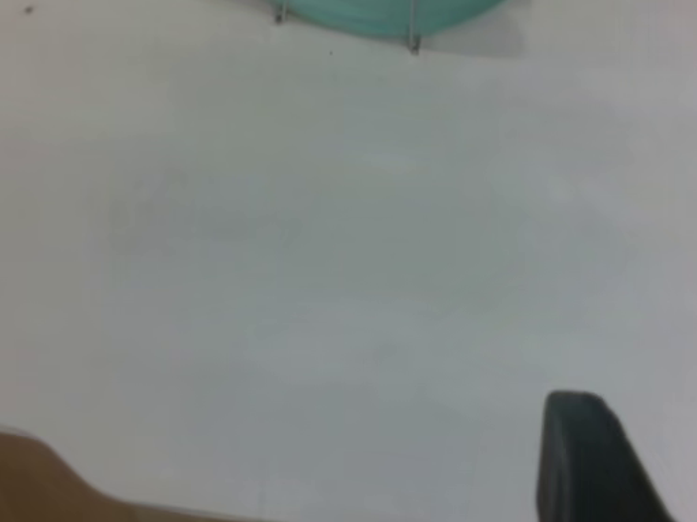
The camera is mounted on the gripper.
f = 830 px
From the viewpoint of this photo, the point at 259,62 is 49 centimetres away.
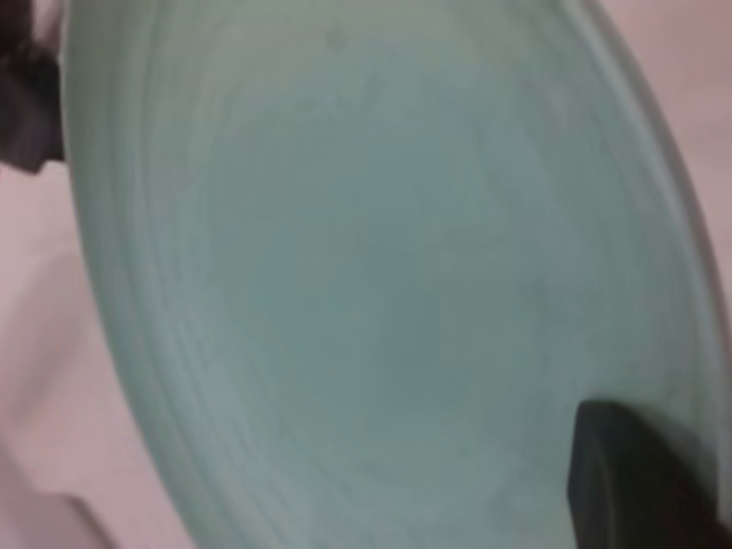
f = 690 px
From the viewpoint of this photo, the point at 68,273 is 58 centimetres away.
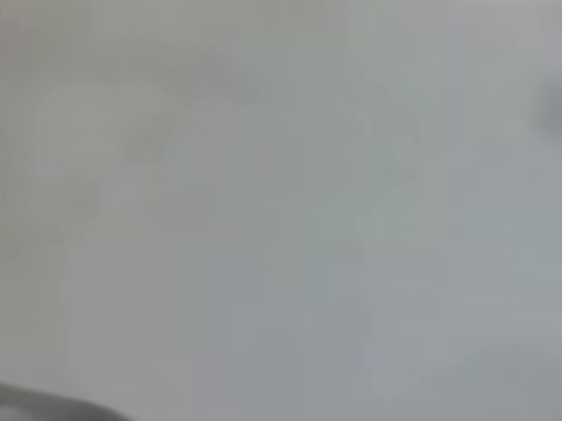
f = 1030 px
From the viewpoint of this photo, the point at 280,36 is 39 centimetres away.
